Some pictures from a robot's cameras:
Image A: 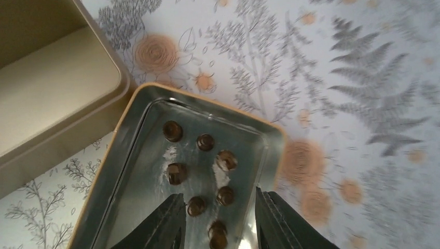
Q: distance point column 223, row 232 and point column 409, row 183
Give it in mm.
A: 189
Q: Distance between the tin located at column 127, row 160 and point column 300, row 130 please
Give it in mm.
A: 161
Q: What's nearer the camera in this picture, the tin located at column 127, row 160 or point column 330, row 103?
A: tin located at column 127, row 160
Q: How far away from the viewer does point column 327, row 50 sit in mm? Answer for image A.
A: 232
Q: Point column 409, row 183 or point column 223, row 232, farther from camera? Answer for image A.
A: point column 409, row 183
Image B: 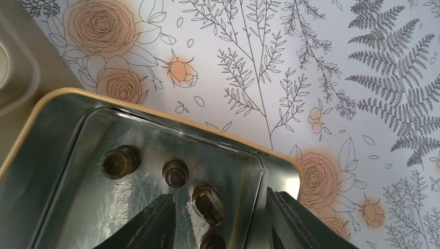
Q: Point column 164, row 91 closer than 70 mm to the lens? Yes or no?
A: no
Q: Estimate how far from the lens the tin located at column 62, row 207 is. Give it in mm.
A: 122
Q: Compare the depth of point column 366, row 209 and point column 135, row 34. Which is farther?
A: point column 366, row 209
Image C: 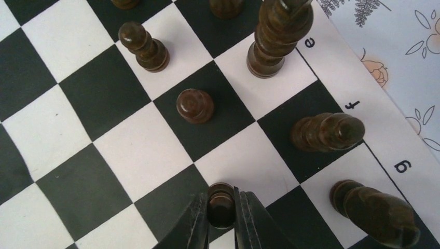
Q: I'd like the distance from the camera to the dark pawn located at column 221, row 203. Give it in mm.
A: 87
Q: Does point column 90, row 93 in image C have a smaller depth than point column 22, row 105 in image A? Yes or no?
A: yes
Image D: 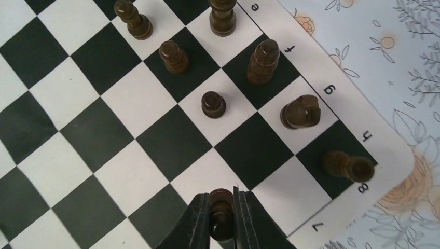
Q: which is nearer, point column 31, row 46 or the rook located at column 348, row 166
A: rook located at column 348, row 166
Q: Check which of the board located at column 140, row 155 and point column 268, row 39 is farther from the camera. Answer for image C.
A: board located at column 140, row 155
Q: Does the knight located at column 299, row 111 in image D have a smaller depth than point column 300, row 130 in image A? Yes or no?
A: yes
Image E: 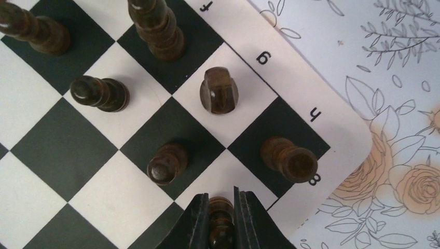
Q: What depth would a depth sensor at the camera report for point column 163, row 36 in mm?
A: 82
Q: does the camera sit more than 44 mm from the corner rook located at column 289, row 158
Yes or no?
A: yes
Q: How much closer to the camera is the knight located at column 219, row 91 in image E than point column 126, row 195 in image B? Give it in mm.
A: 57
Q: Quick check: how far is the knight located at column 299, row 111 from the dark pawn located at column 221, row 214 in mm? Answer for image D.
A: 63
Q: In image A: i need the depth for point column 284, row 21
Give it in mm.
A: 232
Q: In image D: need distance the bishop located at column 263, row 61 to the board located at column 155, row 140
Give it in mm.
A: 85
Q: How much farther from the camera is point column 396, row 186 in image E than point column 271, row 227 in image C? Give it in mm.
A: 53
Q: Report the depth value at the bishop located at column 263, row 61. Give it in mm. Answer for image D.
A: 111
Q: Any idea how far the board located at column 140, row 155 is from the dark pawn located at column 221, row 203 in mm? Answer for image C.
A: 50
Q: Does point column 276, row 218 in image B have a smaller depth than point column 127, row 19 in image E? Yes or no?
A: yes
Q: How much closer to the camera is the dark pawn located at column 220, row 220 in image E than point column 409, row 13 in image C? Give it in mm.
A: 22
